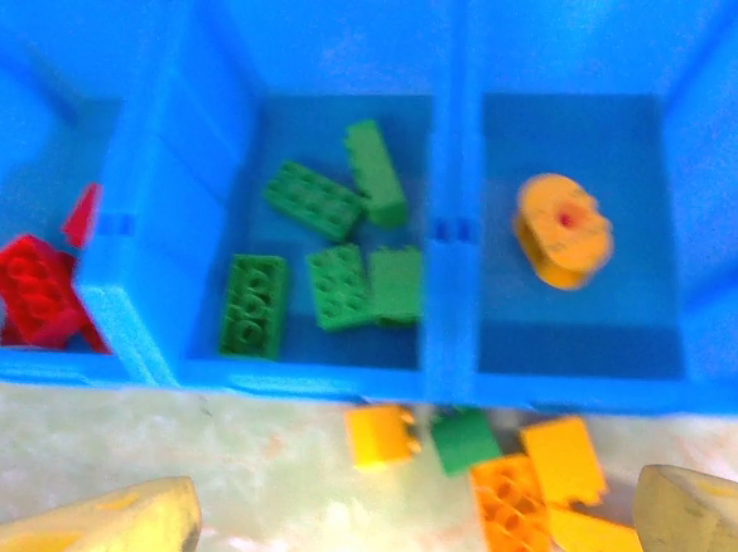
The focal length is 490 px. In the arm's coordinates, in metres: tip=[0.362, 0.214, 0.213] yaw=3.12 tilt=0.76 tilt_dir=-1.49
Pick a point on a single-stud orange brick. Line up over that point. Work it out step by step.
Single-stud orange brick: at (559, 448)
Going straight down, the gripper lands at: (449, 476)
Error right in the picture ~ 0.058 m
Error up in the picture ~ 0.012 m
Picture right, in the arm's axes = (cos(yaw), sin(yaw)) = (cos(3.12), sin(3.12)) = (-1.000, 0.022)
Picture up, in the arm's axes = (-sin(yaw), cos(yaw)) = (-0.022, -1.000)
Move = error right * picture right + error up * picture up = 0.058 * (-1.000, 0.022) + 0.012 * (-0.022, -1.000) = (-0.058, -0.011) m
Target = tip + move = (0.362, 0.214) + (-0.058, -0.011) = (0.304, 0.203) m
Length of the move = sqrt((-0.058)**2 + (-0.011)**2) = 0.059 m
Lined up to begin with (within 0.02 m)? 0.059 >= 0.02, so no
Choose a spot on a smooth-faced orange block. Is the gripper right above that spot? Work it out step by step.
Smooth-faced orange block: at (596, 542)
Going straight down, the gripper lands at: (449, 476)
Error right in the picture ~ 0.071 m
Error up in the picture ~ -0.032 m
Picture right, in the arm's axes = (cos(yaw), sin(yaw)) = (cos(3.12), sin(3.12)) = (-1.000, 0.022)
Picture up, in the arm's axes = (-sin(yaw), cos(yaw)) = (-0.022, -1.000)
Move = error right * picture right + error up * picture up = 0.071 * (-1.000, 0.022) + (-0.032) * (-0.022, -1.000) = (-0.070, 0.034) m
Target = tip + move = (0.362, 0.214) + (-0.070, 0.034) = (0.292, 0.248) m
Length of the move = sqrt((-0.070)**2 + 0.034**2) = 0.078 m
Lined up (within 0.02 m)? 0.078 >= 0.02, so no
